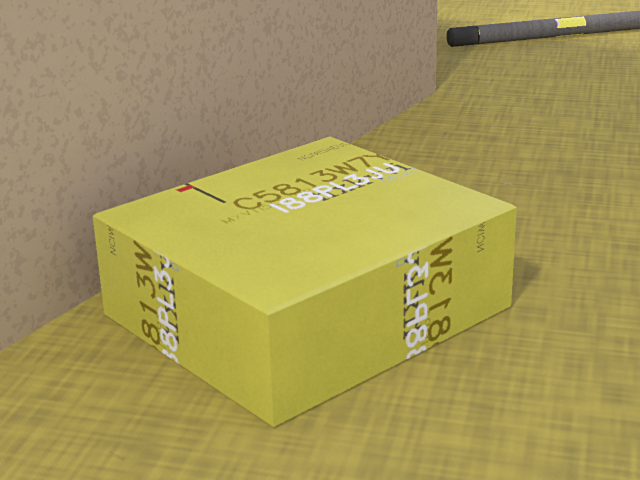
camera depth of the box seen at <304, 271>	0.26 m
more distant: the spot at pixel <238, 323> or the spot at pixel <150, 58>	the spot at pixel <150, 58>
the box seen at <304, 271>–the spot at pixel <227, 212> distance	0.04 m
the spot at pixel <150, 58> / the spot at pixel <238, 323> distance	0.10 m
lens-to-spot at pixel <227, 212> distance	0.29 m
